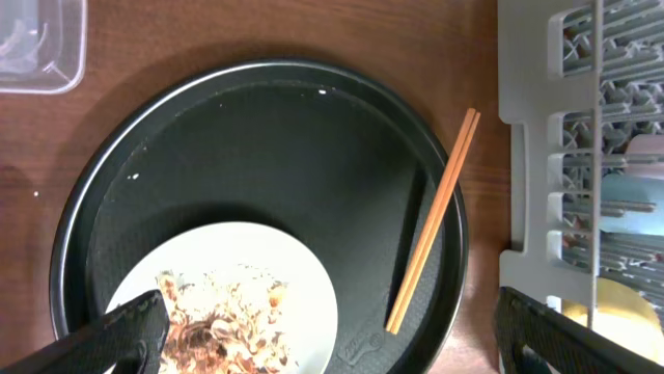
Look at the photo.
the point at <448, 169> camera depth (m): 0.34
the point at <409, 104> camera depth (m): 0.32
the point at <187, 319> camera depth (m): 0.27
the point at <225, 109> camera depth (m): 0.28
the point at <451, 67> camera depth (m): 0.36
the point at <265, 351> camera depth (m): 0.29
